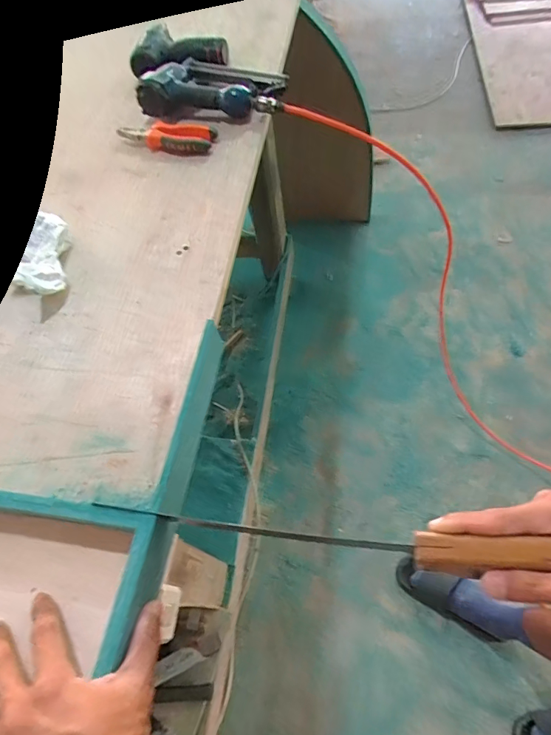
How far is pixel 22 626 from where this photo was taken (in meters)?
0.336

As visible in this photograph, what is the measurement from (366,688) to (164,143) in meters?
1.196

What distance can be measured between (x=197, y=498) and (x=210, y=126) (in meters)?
0.784

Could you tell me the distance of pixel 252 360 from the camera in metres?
1.435

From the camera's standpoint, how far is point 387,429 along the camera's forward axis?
125.2cm

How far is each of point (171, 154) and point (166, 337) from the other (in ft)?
1.235

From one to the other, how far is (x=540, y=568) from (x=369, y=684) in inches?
34.82

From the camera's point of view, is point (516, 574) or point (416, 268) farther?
point (416, 268)

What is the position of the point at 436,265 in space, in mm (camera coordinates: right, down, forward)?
(607, -384, 1556)

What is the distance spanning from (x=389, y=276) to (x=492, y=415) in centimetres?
65.5

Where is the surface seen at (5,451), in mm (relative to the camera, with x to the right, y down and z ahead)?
(-283, 88, 435)

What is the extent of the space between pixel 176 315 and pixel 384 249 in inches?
50.11

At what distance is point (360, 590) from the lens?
1.036 meters

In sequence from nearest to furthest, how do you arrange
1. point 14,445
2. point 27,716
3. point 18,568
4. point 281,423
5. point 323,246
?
point 27,716 < point 18,568 < point 14,445 < point 281,423 < point 323,246

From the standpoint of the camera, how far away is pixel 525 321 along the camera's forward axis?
1.379 meters

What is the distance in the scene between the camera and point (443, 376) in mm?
1302

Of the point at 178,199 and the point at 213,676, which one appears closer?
the point at 178,199

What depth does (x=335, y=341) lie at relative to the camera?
137.1 centimetres

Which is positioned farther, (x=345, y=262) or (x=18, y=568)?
(x=345, y=262)

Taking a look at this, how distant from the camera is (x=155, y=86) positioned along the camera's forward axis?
68.8 centimetres

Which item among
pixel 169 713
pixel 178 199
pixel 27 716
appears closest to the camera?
pixel 27 716

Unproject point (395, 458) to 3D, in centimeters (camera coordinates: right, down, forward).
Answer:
(35.4, 26.7, 122.1)

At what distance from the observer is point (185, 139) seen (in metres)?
0.659
